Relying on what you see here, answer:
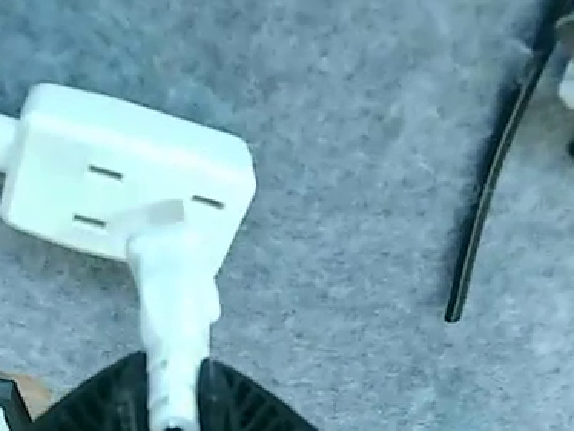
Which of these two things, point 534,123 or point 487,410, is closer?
point 534,123

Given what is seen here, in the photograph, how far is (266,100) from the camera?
6.05 inches

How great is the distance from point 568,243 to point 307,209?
2.77 inches

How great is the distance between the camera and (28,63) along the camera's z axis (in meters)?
0.141

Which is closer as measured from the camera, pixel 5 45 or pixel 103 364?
pixel 5 45

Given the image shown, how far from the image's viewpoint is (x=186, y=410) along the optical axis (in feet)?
0.371

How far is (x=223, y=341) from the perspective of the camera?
185mm

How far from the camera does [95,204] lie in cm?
13.9

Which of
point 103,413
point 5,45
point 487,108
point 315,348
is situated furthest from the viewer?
point 315,348

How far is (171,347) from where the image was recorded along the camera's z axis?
4.71 inches

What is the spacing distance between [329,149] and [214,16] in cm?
4.0

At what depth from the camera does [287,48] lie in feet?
0.488

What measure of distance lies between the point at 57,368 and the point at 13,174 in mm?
68

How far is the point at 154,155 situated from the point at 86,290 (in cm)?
5.2

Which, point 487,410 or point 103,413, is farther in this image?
point 487,410

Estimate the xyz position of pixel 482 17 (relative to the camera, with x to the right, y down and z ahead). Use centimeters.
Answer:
(4.1, -4.1, 15.3)

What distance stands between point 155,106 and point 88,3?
0.081ft

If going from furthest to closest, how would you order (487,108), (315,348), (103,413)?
(315,348), (487,108), (103,413)

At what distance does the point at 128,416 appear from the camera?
4.25 inches

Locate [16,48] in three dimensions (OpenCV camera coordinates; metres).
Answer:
(-0.055, -0.034, 0.140)

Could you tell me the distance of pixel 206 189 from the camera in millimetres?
141

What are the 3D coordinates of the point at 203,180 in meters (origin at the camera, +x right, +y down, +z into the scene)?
(-0.017, -0.007, 0.140)

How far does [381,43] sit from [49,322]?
0.344 feet
